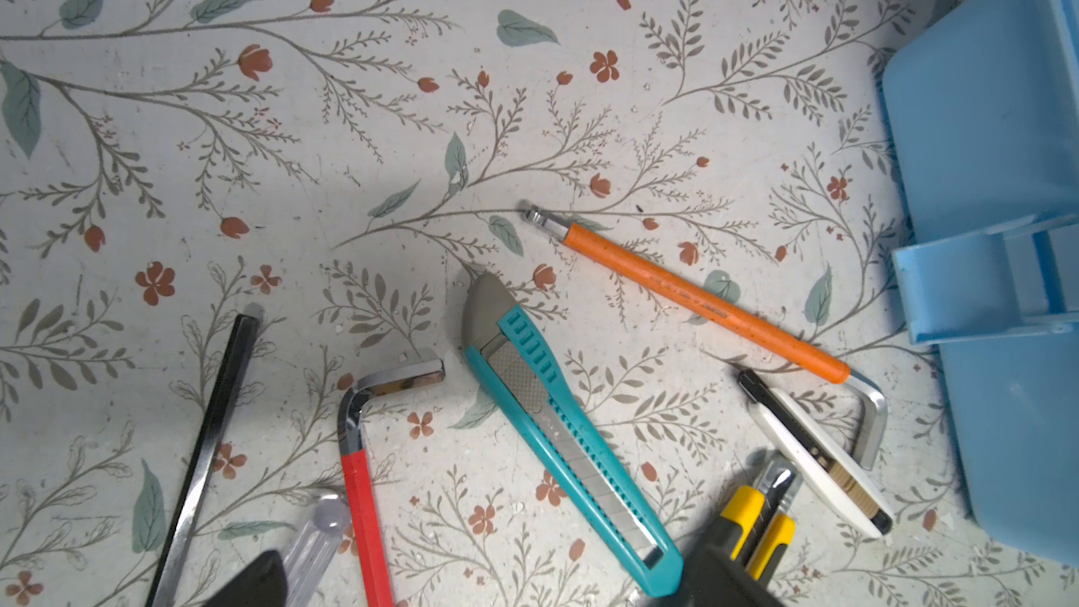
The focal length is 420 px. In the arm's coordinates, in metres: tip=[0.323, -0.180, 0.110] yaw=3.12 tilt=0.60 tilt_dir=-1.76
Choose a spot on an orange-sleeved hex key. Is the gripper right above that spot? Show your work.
Orange-sleeved hex key: pixel (601, 250)
Where the gripper would land: (461, 482)
Gap right in the picture ≈ 0.067 m
Gap up in the picture ≈ 0.100 m
Picture right, in the arm's axes = (cos(yaw), sin(yaw)) = (cos(3.12), sin(3.12)) = (-1.000, 0.022)
Picture up, in the arm's axes = (-sin(yaw), cos(yaw)) = (-0.022, -1.000)
Move = gap right * picture right + gap up * picture up = 0.067 * (-1.000, 0.022) + 0.100 * (-0.022, -1.000) = (-0.069, -0.099) m
New position = tip + move = (0.323, -0.180) + (-0.069, -0.099) = (0.254, -0.279) m
Length of the move = sqrt((-0.069)^2 + (-0.099)^2) = 0.121 m
Lined up (within 0.02 m)? 0.121 >= 0.02, so no
